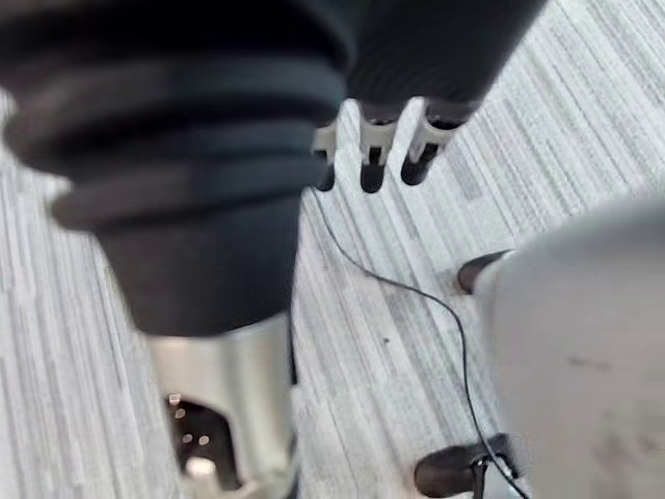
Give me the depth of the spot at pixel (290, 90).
7.8 cm.
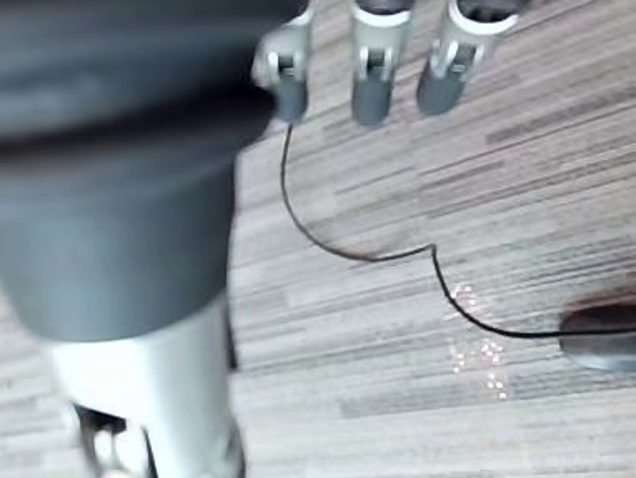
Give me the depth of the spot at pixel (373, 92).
17.0 cm.
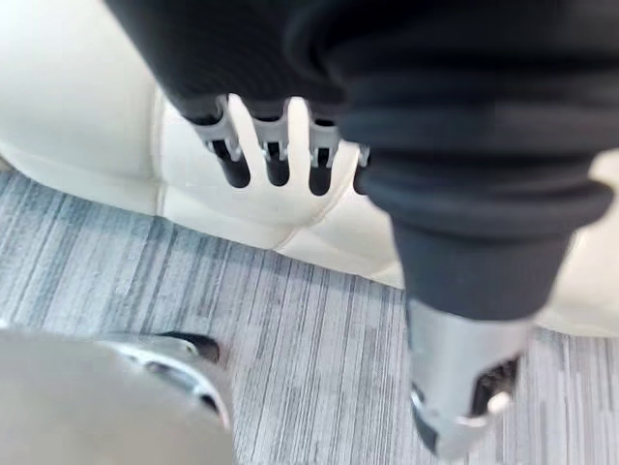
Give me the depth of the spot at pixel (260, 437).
56.1 cm.
